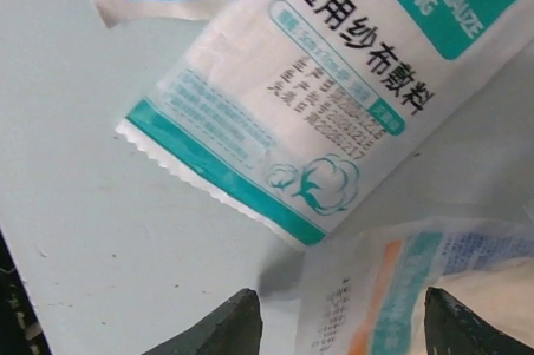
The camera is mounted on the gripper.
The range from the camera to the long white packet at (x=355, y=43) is 4.4 inches.
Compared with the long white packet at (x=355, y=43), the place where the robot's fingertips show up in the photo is lower.
